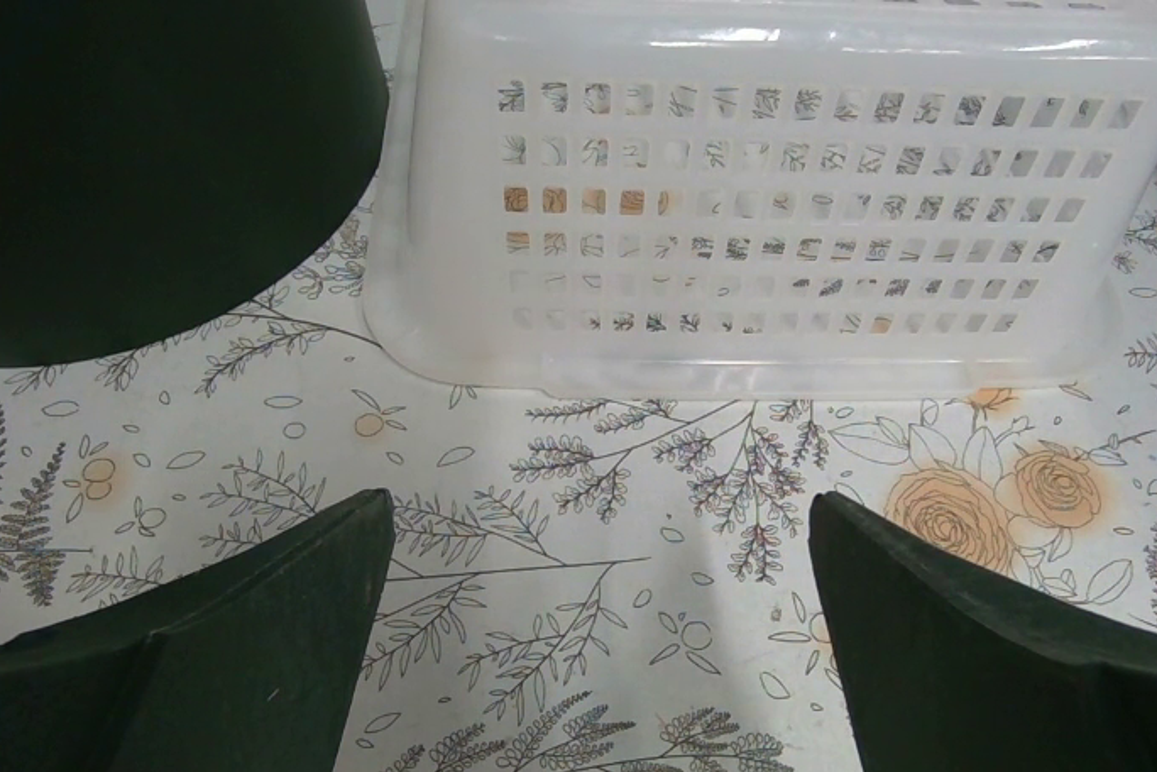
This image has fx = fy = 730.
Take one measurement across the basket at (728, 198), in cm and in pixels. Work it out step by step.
True span: about 24.3 cm
Opposite edges: (378, 198), (1137, 198)
Span in the image = 1137 - 378 = 759 px
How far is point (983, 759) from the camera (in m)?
0.082
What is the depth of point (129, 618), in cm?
8.3
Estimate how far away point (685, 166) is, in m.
0.189
